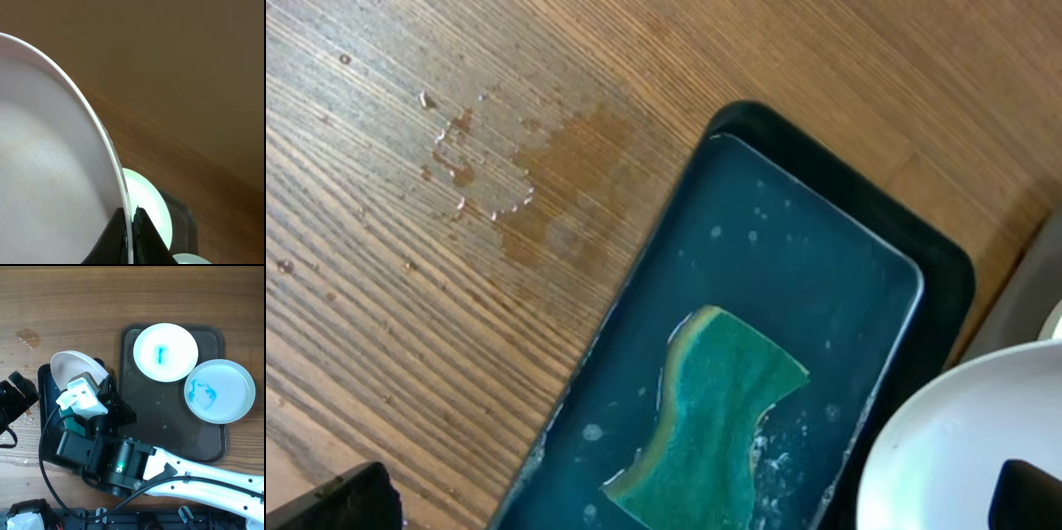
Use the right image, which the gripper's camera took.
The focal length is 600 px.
What distance is the blue sponge tray at pixel column 806, row 265 from the robot's fingertips? (in centimeters) Number only.
26.4
